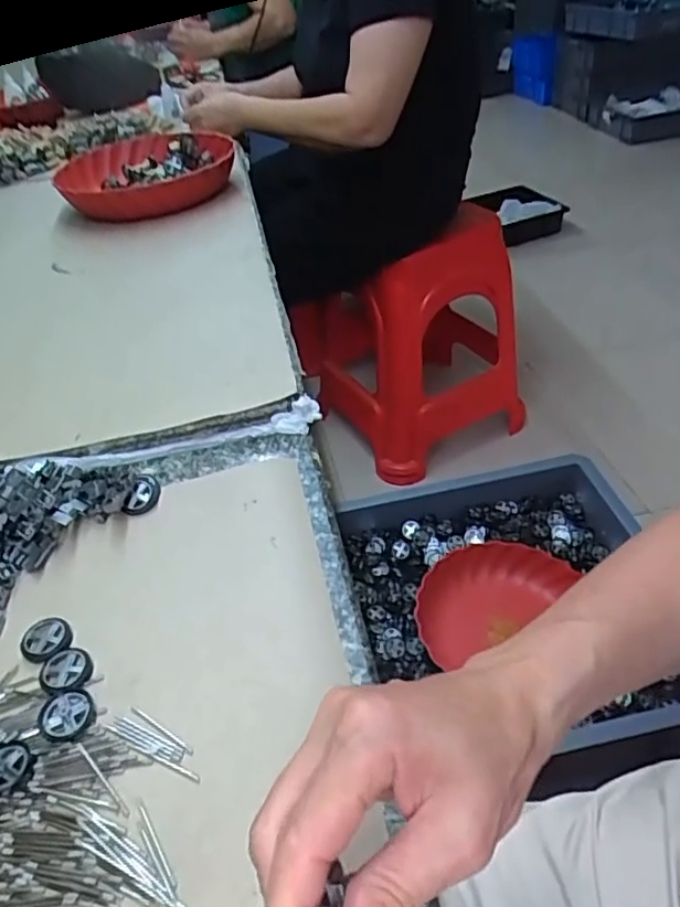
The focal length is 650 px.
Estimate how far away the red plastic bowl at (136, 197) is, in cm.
87.6
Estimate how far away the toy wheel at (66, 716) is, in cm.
33.9
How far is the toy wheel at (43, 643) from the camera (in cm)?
37.9
